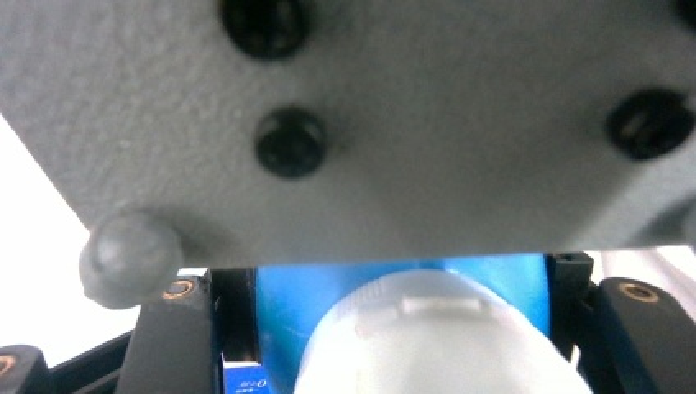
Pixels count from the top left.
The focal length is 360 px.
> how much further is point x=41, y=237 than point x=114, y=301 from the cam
25.7 cm.
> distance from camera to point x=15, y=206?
29.6 cm.
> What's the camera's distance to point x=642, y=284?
7.5 cm.
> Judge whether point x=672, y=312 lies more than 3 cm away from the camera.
Yes.
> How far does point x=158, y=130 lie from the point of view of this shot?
4.7 cm.
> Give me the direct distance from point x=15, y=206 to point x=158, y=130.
35.5 cm.
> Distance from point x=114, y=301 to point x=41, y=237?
34.7 cm.
